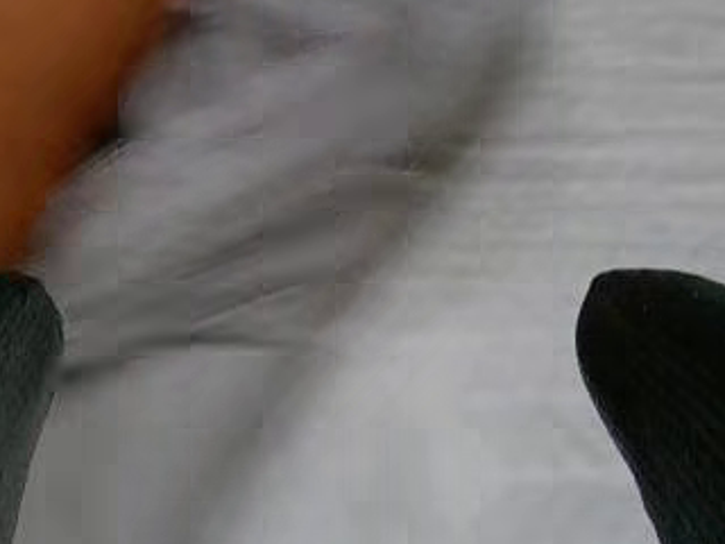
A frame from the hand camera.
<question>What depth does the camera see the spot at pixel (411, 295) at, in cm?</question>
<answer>42.5 centimetres</answer>
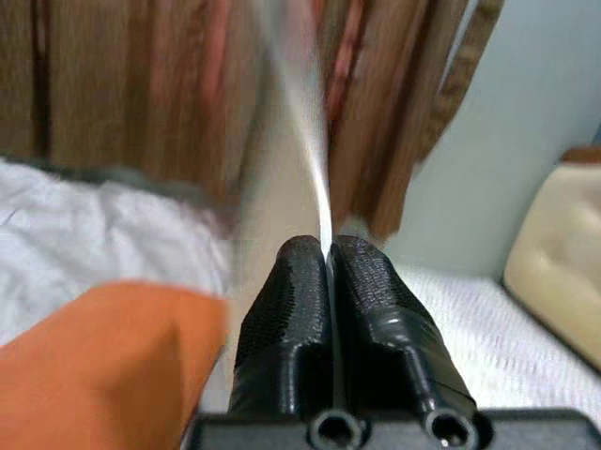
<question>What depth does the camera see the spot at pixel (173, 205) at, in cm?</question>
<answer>97.2 centimetres</answer>
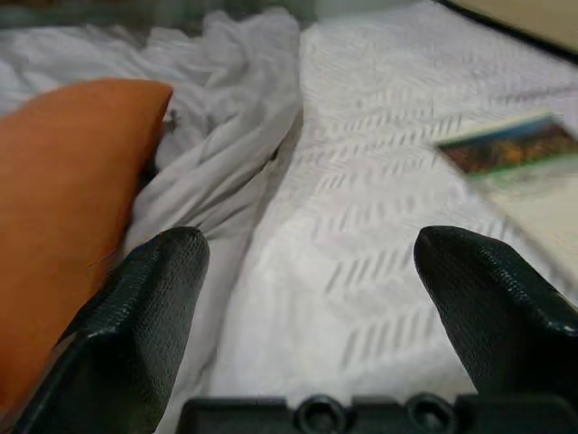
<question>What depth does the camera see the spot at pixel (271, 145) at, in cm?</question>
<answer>43.2 centimetres</answer>
